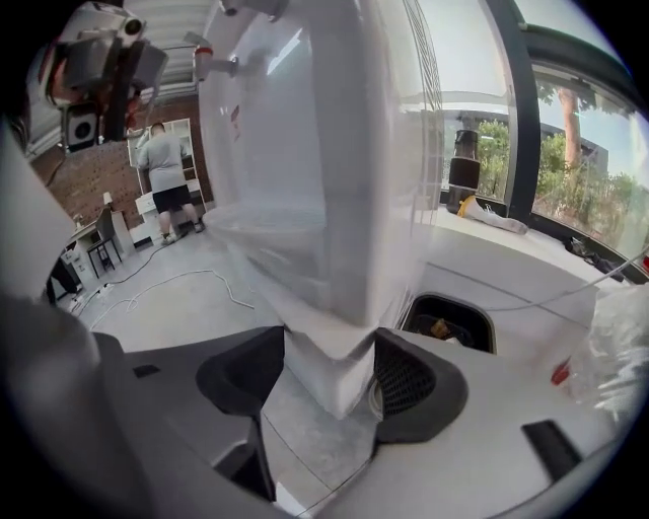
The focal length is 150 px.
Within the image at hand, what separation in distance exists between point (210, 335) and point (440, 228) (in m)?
0.859

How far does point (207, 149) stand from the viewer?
17.1cm

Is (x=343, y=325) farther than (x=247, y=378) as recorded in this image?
Yes

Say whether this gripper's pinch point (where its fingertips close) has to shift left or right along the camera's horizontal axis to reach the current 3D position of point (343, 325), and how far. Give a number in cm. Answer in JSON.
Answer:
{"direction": "right", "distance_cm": 1.9}

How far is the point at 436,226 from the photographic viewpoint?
284mm

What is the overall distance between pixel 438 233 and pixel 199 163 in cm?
353.3

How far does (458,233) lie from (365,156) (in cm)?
32.2

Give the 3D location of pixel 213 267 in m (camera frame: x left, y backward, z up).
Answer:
(0.835, -0.994, -0.083)

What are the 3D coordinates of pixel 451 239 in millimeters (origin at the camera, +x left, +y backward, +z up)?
(-263, -268, 34)

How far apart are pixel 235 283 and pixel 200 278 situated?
33.6cm

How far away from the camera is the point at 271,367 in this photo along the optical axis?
0.239 feet

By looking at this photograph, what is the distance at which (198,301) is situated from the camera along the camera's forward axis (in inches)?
26.81

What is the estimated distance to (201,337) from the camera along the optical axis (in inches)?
19.65

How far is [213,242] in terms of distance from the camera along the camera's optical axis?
1.439m

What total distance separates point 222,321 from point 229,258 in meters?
0.634

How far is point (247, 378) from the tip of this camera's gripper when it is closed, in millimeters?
59

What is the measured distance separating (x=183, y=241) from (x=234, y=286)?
1644 millimetres

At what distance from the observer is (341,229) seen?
78mm

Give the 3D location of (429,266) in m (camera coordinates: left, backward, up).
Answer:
(-0.243, -0.322, -0.024)

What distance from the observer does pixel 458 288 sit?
0.283 metres

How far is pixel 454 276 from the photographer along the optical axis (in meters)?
0.284
